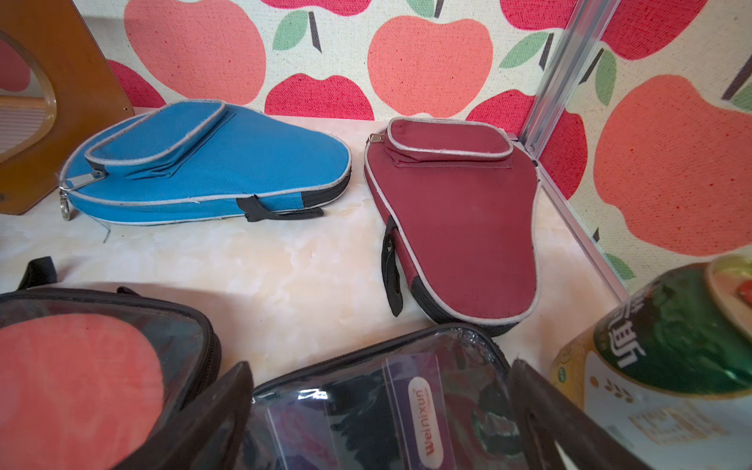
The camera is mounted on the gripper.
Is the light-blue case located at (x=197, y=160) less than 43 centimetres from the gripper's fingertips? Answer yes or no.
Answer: yes
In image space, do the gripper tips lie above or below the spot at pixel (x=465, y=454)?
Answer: above
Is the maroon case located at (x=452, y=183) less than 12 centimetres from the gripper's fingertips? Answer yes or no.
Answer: no
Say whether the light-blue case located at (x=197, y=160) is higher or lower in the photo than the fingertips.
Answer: higher
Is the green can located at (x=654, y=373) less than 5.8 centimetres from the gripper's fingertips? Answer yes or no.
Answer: no
